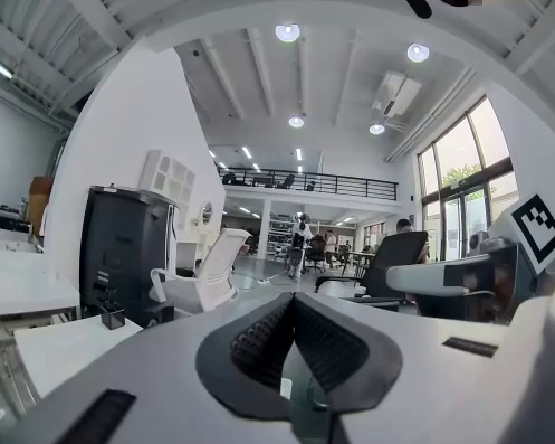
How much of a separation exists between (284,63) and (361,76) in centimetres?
245.7

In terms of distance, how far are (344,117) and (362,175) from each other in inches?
90.94

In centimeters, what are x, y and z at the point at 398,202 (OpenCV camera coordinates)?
(450.0, -66.9, 538.0)

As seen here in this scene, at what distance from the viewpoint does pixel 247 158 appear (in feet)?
23.805

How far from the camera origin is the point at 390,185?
5.577 meters

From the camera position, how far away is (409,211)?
4840mm

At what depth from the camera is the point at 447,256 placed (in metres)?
3.309

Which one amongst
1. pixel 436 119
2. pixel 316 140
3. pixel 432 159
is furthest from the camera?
pixel 316 140

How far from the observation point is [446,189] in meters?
3.406

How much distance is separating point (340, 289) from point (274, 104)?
6.692 metres

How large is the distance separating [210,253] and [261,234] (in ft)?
17.904

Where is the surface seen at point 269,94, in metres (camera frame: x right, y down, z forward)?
(-0.369, -4.681, 5.276)

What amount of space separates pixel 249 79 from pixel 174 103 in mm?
4012

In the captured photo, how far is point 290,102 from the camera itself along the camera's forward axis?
18.078 ft

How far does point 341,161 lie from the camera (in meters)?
5.978

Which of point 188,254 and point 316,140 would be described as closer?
point 188,254

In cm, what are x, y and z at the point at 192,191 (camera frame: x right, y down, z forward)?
(-171.2, -58.8, 320.8)

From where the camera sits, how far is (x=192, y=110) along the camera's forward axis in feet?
9.178

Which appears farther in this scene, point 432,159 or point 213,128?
point 213,128

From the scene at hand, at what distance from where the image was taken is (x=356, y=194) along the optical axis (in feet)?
18.998

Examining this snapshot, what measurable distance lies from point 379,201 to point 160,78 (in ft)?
22.487

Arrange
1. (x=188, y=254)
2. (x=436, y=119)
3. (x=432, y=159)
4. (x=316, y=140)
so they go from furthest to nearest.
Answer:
(x=316, y=140) → (x=432, y=159) → (x=436, y=119) → (x=188, y=254)

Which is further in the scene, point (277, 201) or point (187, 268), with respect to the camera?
point (277, 201)
